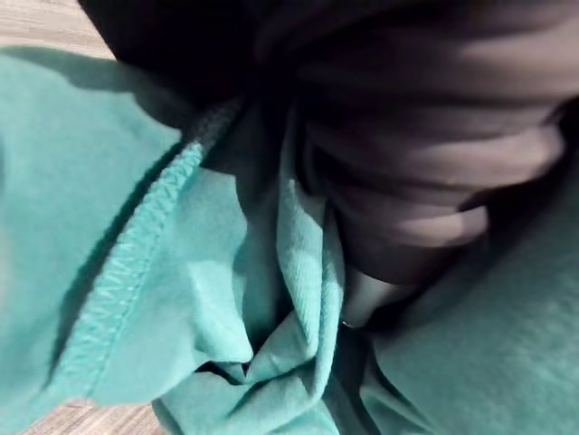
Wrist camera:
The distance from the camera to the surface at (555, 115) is 4.3 cm.
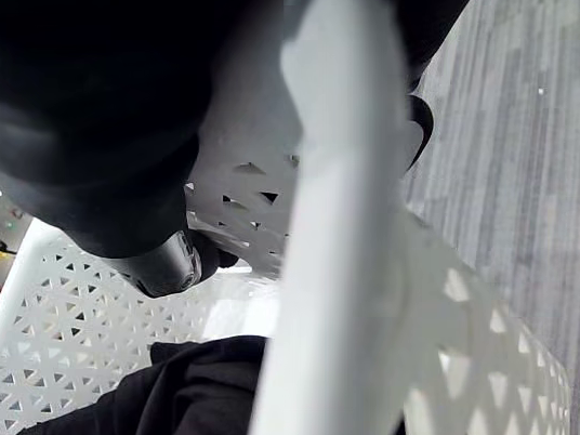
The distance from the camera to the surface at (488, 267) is 59.2 cm.
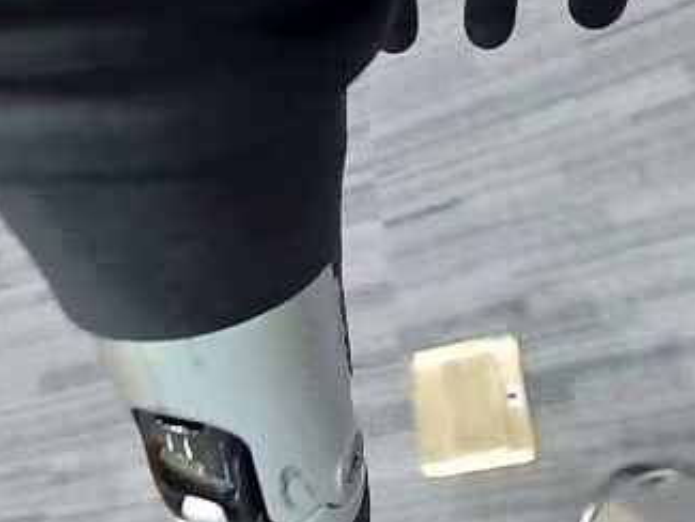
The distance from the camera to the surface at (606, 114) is 58.6 cm.
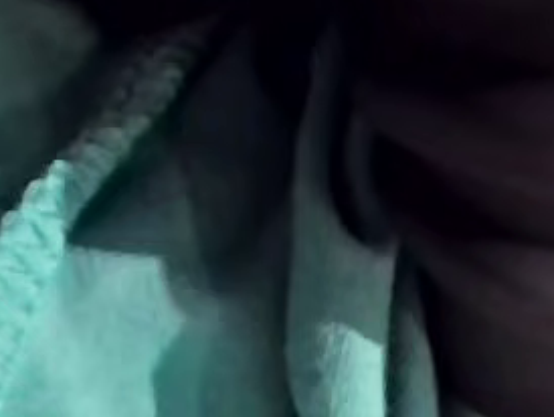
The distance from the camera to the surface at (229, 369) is 6.8 cm.
